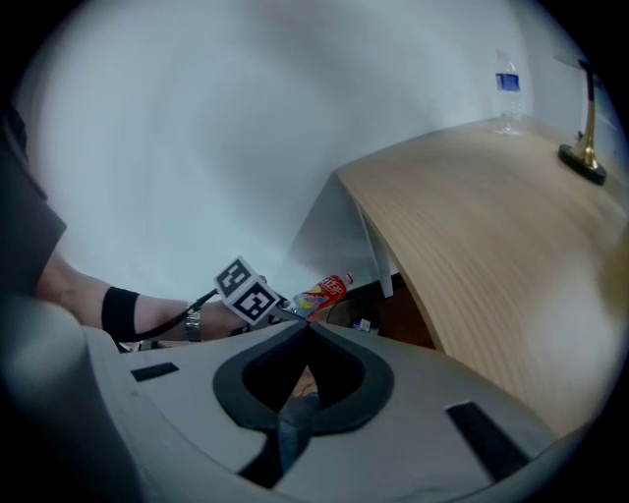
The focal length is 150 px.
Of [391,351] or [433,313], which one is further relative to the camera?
[433,313]

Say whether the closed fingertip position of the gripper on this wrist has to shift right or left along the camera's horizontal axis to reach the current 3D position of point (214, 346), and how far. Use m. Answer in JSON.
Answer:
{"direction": "left", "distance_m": 0.045}

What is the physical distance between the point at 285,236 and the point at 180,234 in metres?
0.424

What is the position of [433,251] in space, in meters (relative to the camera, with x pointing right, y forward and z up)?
(0.124, 0.126, -0.001)

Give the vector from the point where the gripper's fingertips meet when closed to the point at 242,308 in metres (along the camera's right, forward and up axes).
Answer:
(-0.102, 0.105, -0.039)

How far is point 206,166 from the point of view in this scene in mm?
338

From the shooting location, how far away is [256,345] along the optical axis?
0.071 meters

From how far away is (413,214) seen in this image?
6.54 inches

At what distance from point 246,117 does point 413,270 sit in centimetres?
45.9

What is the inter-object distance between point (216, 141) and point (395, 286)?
104.5 centimetres

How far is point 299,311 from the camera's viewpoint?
34.2 centimetres

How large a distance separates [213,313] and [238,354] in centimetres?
19.8

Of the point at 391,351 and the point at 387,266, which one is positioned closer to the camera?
the point at 391,351

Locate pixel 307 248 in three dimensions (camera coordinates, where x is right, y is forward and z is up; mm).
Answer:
(-19, 578, 8)

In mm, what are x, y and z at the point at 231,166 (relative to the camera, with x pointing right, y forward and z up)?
(-223, 351, 232)

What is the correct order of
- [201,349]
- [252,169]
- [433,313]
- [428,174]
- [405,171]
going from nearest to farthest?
[201,349] < [433,313] < [428,174] < [405,171] < [252,169]

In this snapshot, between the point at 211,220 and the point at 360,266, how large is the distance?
65.3 centimetres

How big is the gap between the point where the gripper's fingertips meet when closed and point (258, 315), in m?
0.156

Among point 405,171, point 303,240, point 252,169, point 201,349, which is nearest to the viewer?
point 201,349

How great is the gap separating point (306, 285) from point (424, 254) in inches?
26.66

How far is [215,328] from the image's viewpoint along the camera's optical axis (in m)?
0.205

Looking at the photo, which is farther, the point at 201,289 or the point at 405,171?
the point at 201,289

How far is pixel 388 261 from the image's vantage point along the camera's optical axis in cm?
56.7

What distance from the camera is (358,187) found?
26.9cm

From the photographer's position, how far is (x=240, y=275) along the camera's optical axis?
230mm

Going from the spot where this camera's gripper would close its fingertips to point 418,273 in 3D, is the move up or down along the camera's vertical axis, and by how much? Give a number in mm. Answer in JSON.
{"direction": "up", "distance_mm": 31}

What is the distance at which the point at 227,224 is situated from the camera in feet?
1.547
